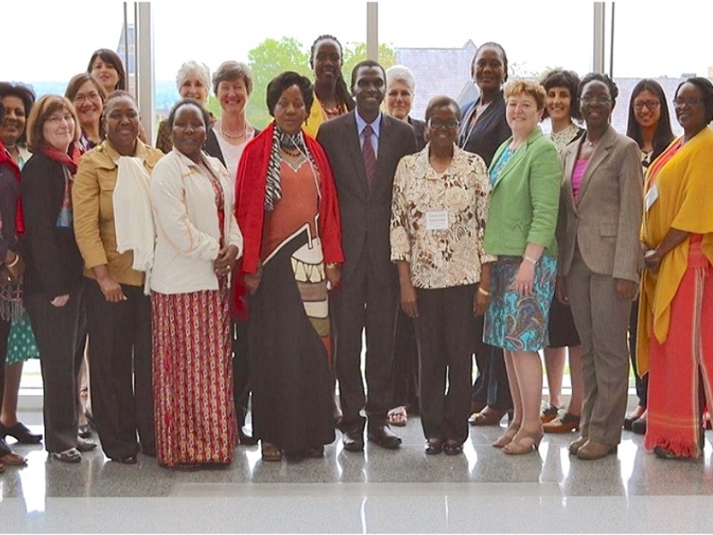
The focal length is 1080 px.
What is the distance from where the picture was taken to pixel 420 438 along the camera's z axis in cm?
541

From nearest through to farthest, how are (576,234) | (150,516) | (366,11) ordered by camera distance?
1. (150,516)
2. (576,234)
3. (366,11)

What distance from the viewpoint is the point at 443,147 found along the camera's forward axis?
481cm

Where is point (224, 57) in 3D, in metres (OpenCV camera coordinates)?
(-0.80, -1.27, 6.53)

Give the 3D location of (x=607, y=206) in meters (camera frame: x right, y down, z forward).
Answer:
(1.11, -0.27, 4.80)

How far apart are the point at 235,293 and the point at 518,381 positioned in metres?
1.37

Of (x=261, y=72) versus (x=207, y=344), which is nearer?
(x=207, y=344)

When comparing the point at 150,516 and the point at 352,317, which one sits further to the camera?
the point at 352,317

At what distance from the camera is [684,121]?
4.76m

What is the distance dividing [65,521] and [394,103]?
110 inches

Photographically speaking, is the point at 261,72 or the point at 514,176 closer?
the point at 514,176

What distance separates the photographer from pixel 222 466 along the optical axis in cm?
484

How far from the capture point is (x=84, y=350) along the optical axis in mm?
5514

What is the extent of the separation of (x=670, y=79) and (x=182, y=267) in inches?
134

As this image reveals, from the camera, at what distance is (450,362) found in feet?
16.3

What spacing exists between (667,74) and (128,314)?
11.8ft

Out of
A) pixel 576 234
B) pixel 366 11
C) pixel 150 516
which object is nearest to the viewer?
pixel 150 516

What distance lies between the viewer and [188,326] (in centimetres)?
467

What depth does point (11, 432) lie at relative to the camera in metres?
5.34

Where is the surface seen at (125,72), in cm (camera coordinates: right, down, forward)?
(-133, -112, 625)

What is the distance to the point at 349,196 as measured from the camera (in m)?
4.93

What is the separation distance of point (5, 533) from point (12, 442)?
1545 mm

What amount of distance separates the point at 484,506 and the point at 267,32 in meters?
3.46
